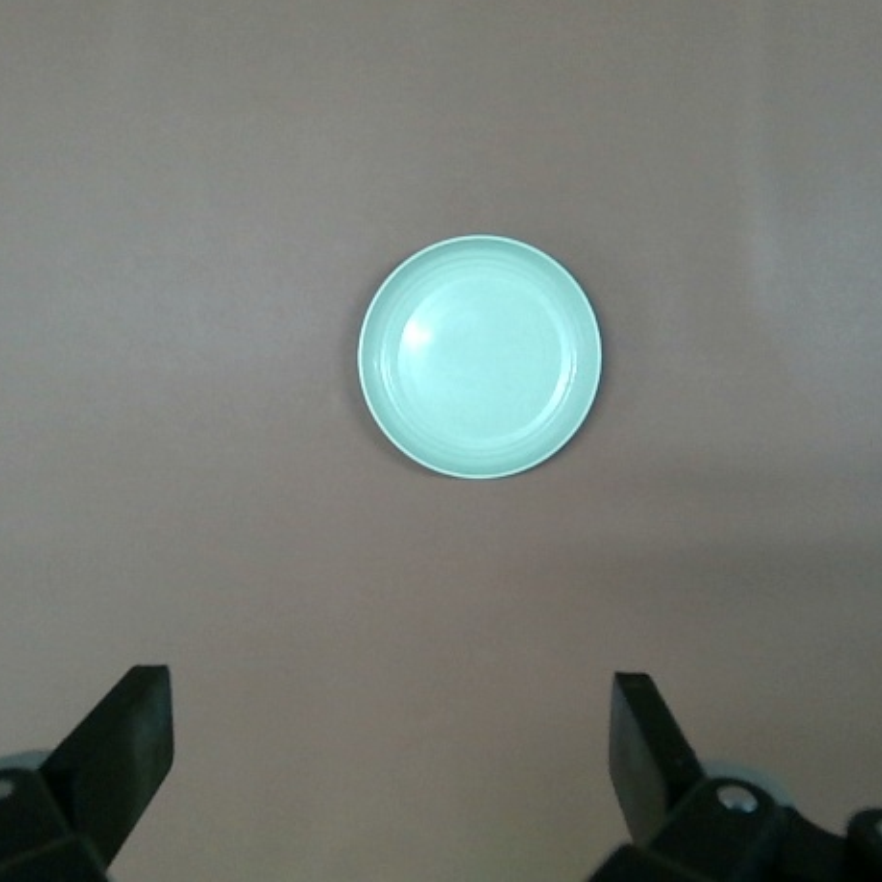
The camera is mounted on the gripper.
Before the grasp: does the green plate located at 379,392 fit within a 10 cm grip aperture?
no
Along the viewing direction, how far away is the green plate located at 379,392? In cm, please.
62.6 cm.
